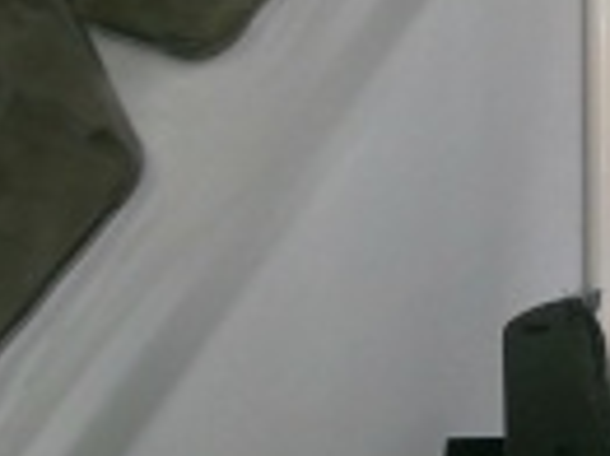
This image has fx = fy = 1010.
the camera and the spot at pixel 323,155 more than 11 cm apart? yes
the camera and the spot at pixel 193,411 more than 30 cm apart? no
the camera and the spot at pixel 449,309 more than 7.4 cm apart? yes
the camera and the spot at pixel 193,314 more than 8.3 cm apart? yes
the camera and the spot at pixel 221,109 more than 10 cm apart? yes
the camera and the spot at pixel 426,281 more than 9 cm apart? yes
